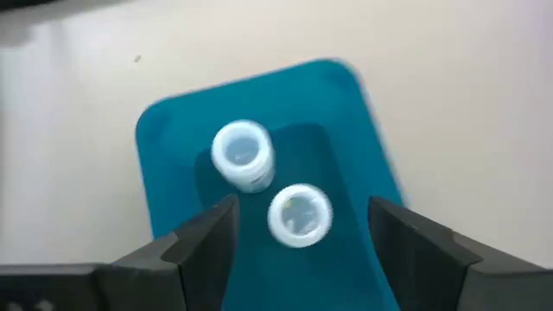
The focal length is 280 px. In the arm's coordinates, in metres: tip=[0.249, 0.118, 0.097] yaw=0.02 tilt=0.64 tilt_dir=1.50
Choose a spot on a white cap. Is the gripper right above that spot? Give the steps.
White cap: at (295, 237)
Where the gripper would land: (294, 215)
Error right in the picture ≈ 0.000 m
Error up in the picture ≈ -0.011 m
Picture right, in the arm's axes = (cos(yaw), sin(yaw)) = (cos(0.02), sin(0.02)) = (1.000, 0.020)
Picture up, in the arm's axes = (-sin(yaw), cos(yaw)) = (-0.020, 1.000)
Move = error right × picture right + error up × picture up = 0.000 × (1.000, 0.020) + (-0.011) × (-0.020, 1.000) = (0.000, -0.011) m
New position = tip + move = (0.249, 0.118) + (0.000, -0.011) = (0.249, 0.107) m
Distance to move = √(0.000² + (-0.011)²) = 0.011 m
Lined up (within 0.02 m)? 0.011 < 0.02, so yes
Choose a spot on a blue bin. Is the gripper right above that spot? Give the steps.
Blue bin: at (304, 100)
Where the gripper would land: (294, 215)
Error right in the picture ≈ 0.012 m
Error up in the picture ≈ 0.080 m
Picture right, in the arm's axes = (cos(yaw), sin(yaw)) = (cos(0.02), sin(0.02)) = (1.000, 0.020)
Picture up, in the arm's axes = (-sin(yaw), cos(yaw)) = (-0.020, 1.000)
Move = error right × picture right + error up × picture up = 0.012 × (1.000, 0.020) + 0.080 × (-0.020, 1.000) = (0.010, 0.080) m
New position = tip + move = (0.249, 0.118) + (0.010, 0.080) = (0.259, 0.198) m
Distance to move = √(0.010² + 0.080²) = 0.081 m
Lined up (within 0.02 m)? 0.081 ≥ 0.02, so no
